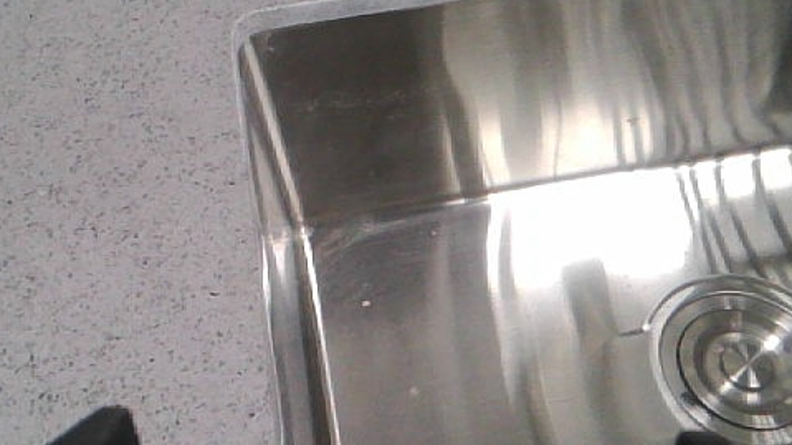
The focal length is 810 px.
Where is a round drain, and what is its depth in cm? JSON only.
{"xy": [741, 359], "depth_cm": 52.7}
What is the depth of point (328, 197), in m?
0.571
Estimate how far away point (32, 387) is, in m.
0.331
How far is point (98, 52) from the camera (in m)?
0.430
